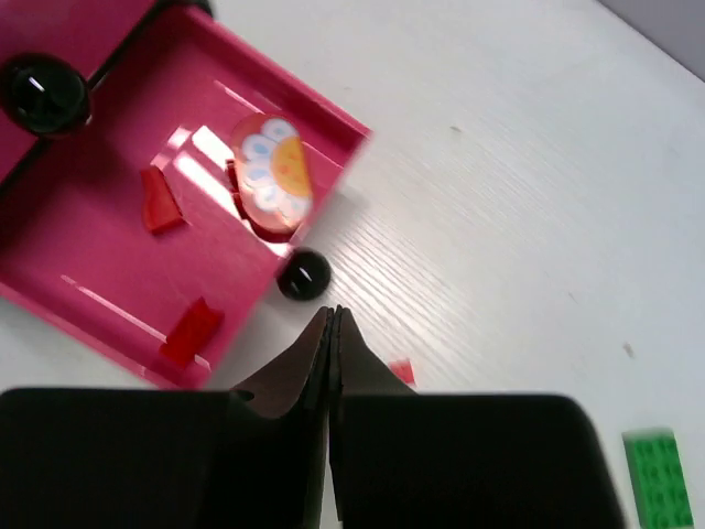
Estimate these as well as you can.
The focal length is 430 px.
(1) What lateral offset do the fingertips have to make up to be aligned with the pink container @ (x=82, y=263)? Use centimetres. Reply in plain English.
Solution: The left/right gap between the gripper fingers and the pink container @ (x=82, y=263) measures 14 centimetres left.
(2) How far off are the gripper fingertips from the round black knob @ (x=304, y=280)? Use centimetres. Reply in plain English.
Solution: The round black knob @ (x=304, y=280) sits 8 centimetres from the gripper's fingertips.
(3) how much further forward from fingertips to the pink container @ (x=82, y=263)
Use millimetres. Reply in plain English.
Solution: The approach-axis offset between the TCP and the pink container @ (x=82, y=263) is 70 millimetres.
